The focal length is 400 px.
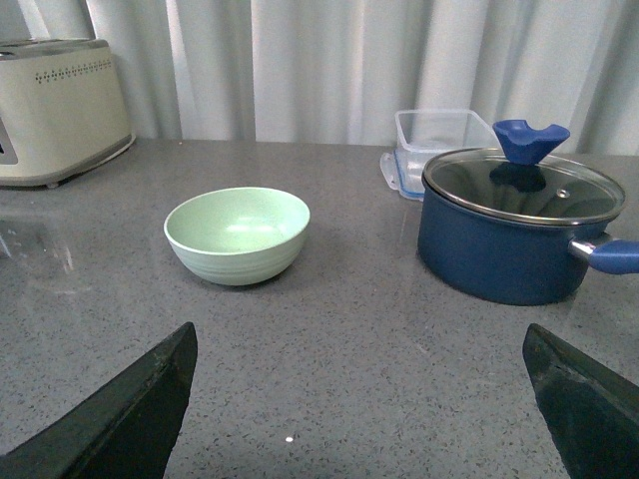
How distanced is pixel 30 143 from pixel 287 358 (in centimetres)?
49.4

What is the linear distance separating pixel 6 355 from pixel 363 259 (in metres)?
0.315

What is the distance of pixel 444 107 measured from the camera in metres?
0.694

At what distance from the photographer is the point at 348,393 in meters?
0.271

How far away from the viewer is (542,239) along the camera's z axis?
30.9cm

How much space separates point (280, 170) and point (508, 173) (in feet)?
1.205

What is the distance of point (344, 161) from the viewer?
68.3 centimetres

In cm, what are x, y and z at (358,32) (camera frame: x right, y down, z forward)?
(6.5, -35.2, 65.6)

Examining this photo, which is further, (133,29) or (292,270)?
(133,29)

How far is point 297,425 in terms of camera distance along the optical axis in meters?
0.250

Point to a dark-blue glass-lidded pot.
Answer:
[519,235]

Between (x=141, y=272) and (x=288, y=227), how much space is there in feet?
0.505

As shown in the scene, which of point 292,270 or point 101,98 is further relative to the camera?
point 101,98

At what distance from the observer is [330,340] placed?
31.5cm

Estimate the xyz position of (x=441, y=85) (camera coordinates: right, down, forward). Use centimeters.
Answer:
(20.8, -27.2, 67.6)

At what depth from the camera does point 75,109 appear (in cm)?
59.2

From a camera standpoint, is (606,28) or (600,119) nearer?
(606,28)

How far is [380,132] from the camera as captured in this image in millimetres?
743
